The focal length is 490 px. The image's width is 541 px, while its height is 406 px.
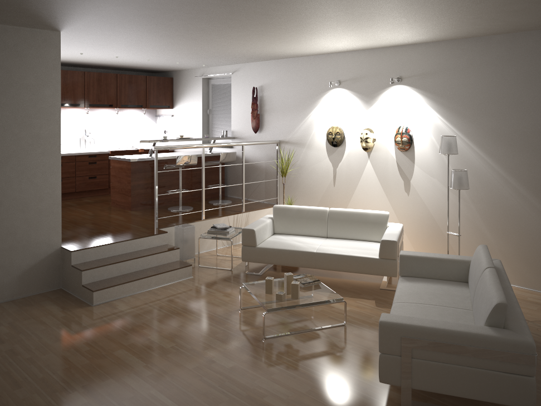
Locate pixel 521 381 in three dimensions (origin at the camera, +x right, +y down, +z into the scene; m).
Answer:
(1.46, 1.02, 3.03)

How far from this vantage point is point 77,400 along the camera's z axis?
138 inches

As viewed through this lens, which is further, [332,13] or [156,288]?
[156,288]

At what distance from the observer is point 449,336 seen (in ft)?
10.2

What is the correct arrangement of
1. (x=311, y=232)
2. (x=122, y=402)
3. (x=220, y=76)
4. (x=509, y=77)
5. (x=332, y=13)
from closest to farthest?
(x=122, y=402)
(x=332, y=13)
(x=509, y=77)
(x=311, y=232)
(x=220, y=76)

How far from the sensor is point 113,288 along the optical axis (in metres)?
5.21

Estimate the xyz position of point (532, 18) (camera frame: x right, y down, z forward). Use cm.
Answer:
(248, -172, 437)

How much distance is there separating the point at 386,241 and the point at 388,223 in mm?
795

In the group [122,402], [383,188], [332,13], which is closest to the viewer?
[122,402]

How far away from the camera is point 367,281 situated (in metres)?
5.76

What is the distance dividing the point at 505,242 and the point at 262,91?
4284 millimetres

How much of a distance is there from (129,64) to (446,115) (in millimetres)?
5428

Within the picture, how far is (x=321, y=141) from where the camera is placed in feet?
23.7

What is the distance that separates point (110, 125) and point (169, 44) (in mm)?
4007

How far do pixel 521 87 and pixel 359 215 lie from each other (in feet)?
7.62

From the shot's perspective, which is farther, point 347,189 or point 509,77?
point 347,189

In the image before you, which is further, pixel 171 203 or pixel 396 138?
pixel 171 203

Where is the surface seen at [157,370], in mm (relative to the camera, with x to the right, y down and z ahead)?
(-835, 1217, 3861)

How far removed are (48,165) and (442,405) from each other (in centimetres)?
431

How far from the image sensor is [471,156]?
570 cm

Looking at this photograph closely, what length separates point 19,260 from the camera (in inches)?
206

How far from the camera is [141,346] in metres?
4.24

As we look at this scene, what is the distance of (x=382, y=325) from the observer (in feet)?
10.7
